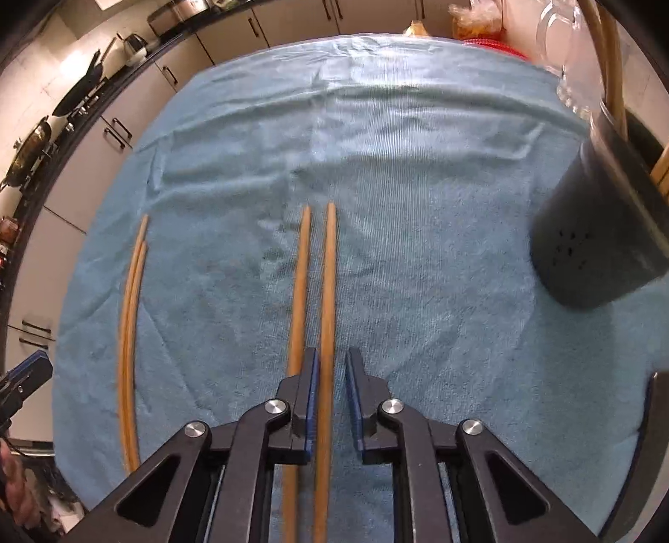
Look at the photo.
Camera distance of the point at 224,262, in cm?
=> 16.1 centimetres
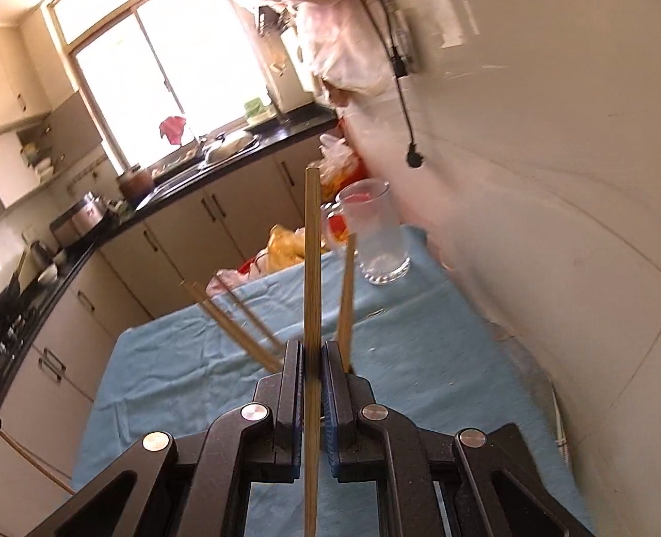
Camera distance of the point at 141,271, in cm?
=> 153.6 centimetres
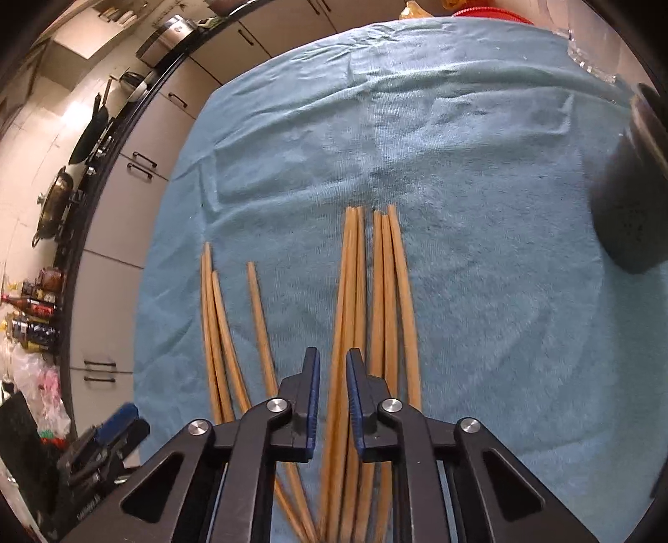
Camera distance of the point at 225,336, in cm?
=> 18.5 centimetres
